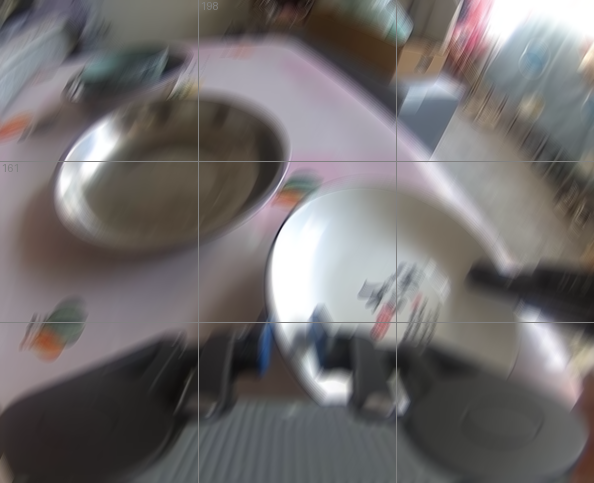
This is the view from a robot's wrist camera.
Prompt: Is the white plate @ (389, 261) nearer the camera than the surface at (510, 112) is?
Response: yes

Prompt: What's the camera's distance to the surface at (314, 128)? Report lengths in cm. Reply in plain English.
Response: Around 32.9 cm.

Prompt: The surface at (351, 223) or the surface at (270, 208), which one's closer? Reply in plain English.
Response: The nearer one is the surface at (351, 223).

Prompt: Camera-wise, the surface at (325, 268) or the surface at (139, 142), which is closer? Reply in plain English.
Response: The surface at (325, 268).

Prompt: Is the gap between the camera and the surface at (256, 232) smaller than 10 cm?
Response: no

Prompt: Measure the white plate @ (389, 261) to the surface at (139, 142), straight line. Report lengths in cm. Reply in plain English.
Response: About 24.9 cm apart.

